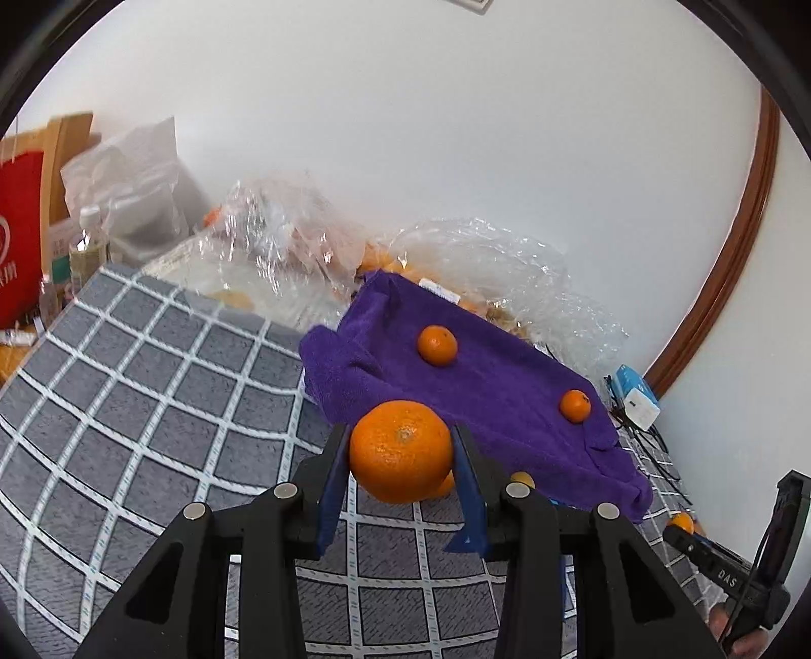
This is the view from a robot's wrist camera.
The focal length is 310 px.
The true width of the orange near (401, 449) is 36 mm.
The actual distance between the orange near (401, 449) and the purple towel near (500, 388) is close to 258 mm.
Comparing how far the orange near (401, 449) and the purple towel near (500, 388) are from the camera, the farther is the purple towel.
